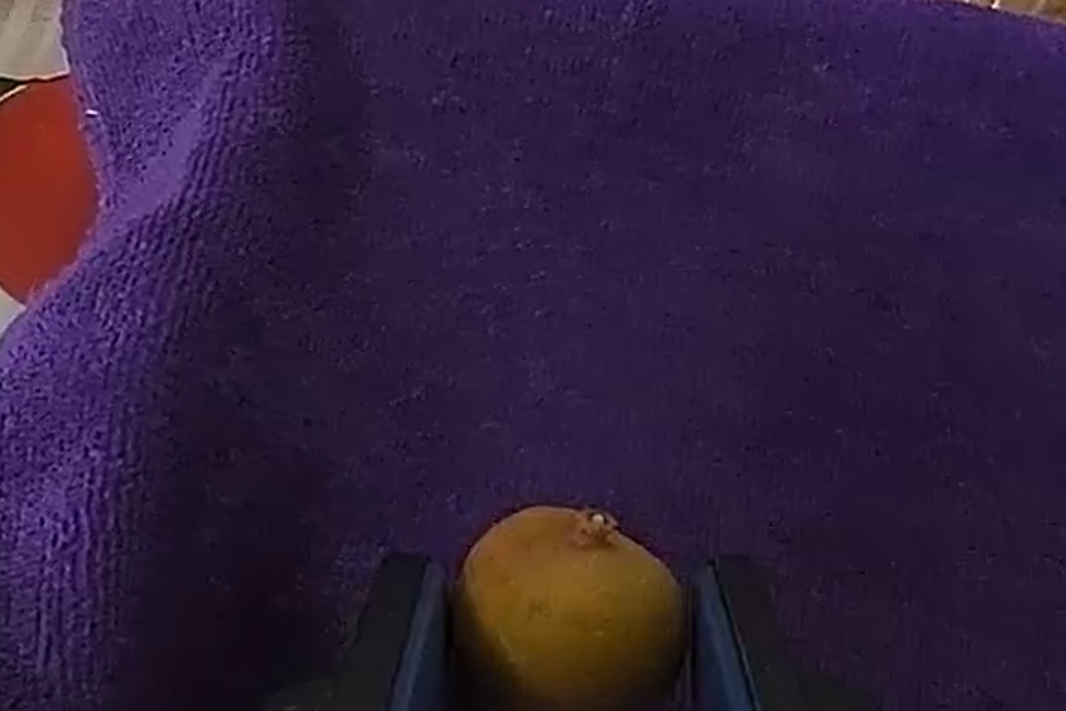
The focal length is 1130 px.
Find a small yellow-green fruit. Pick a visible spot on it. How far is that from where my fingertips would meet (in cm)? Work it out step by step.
Where the fingertips would meet: pixel (565, 596), depth ≈ 13.1 cm
Small yellow-green fruit: pixel (566, 627), depth ≈ 10.9 cm
Ahead = object depth - fingertip depth = 10.9 - 13.1 = -2.2 cm
Right of the fingertips ≈ 0.0 cm
Down from the fingertips ≈ -0.2 cm
Total distance = √(ahead² + right² + down²) = √((-2.2)² + 0.0² + (-0.2)²) = 2.2 cm
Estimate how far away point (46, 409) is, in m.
0.110
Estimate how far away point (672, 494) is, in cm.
14.6
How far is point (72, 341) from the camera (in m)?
0.115
